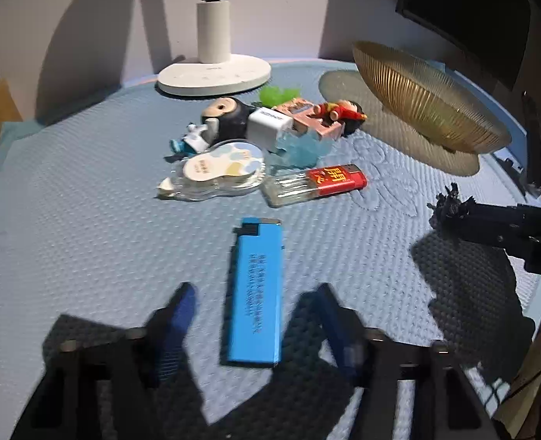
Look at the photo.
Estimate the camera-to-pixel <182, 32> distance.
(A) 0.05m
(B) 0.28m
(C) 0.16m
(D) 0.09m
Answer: B
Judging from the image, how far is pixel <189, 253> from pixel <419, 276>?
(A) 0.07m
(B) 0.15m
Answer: B
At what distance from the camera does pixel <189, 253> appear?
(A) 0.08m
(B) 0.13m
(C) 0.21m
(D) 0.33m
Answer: B
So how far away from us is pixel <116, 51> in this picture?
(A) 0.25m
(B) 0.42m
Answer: A
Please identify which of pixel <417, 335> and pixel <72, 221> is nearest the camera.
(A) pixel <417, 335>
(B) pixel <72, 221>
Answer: A
